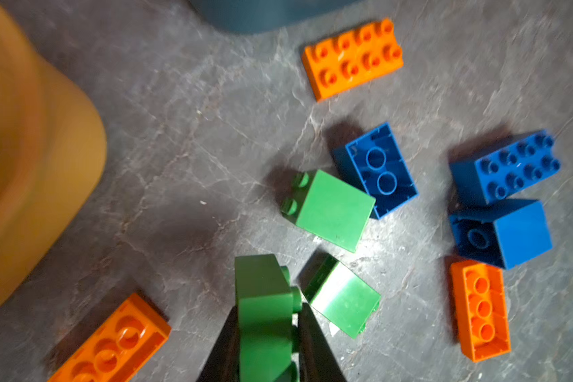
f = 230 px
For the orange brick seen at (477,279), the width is 3 centimetres.
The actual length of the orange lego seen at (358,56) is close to 7 centimetres.
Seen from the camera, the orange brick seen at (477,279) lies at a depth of 17 centimetres.
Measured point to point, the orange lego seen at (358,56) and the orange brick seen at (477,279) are 18 centimetres apart.
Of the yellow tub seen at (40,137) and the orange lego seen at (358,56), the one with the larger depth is the orange lego.
